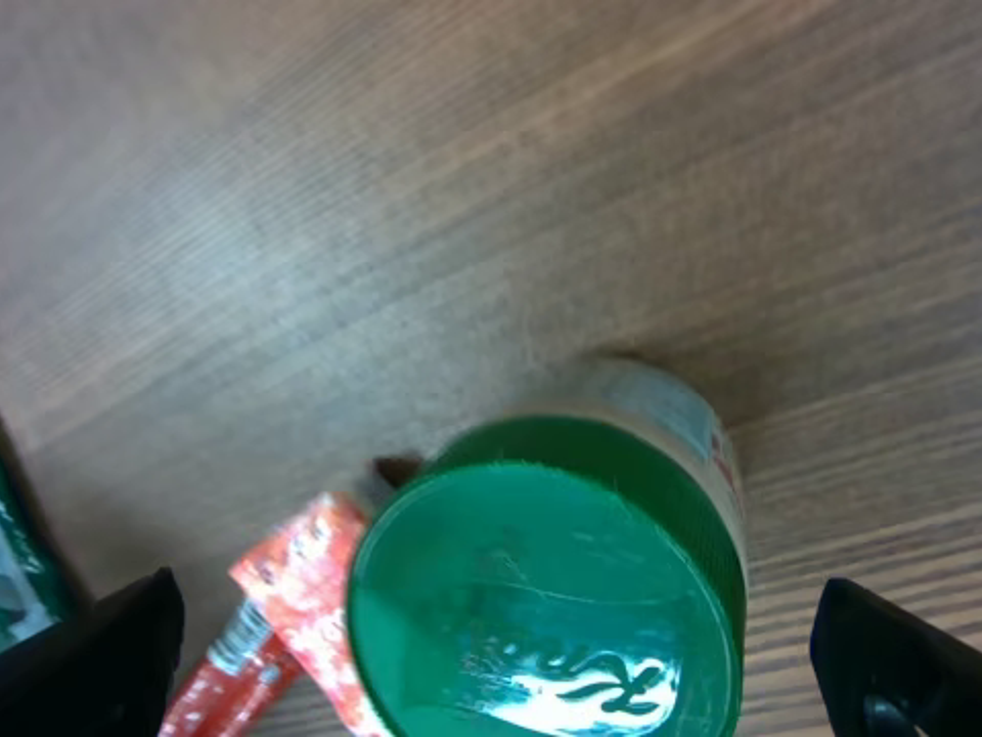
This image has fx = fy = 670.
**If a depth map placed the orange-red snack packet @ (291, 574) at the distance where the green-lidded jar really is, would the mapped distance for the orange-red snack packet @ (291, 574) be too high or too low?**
Too low

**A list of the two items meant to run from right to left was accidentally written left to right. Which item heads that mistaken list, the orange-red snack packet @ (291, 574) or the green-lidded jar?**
The orange-red snack packet

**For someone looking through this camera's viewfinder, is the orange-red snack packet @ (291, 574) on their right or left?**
Left

